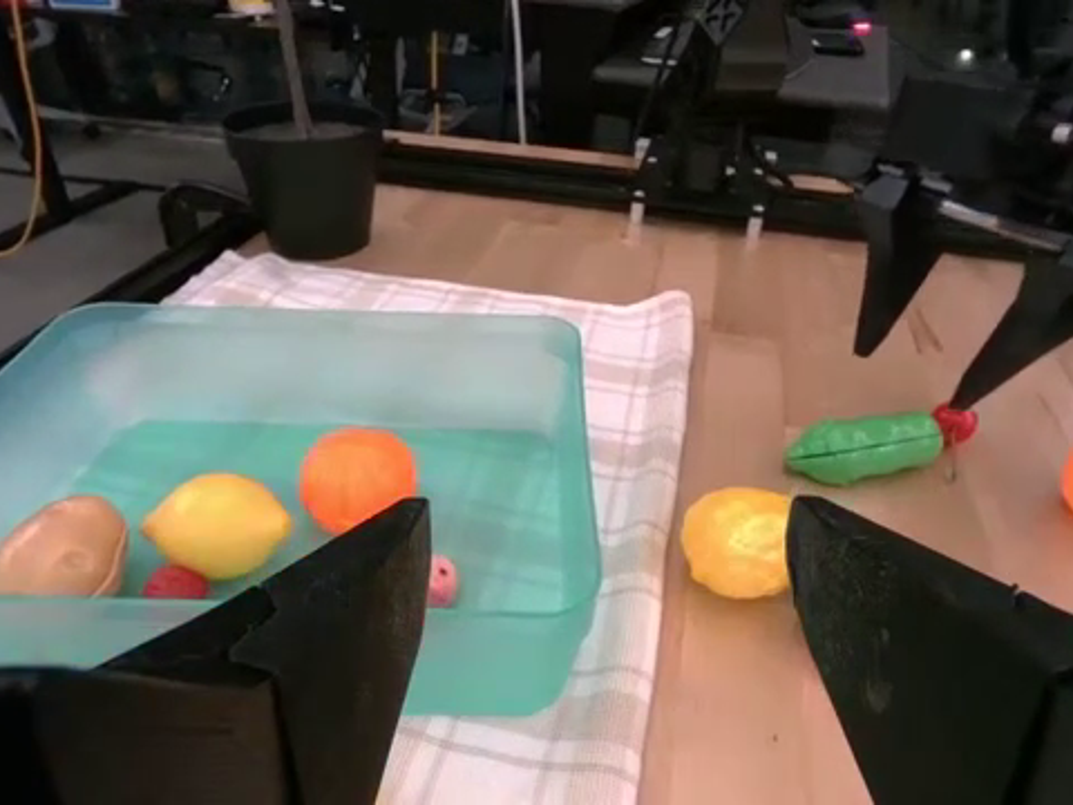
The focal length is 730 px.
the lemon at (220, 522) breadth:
4 centimeters
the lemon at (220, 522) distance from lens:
28 centimeters
